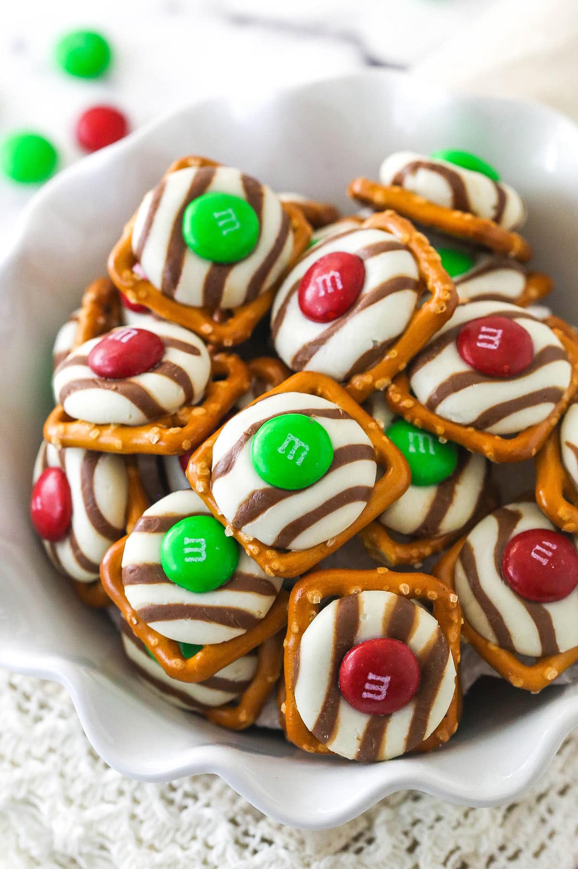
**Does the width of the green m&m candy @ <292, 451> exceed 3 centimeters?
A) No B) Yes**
A

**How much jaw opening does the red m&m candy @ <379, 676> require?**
1.3 centimeters.

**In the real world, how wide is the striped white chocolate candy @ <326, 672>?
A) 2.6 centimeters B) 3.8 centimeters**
A

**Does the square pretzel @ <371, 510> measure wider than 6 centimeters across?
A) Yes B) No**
B

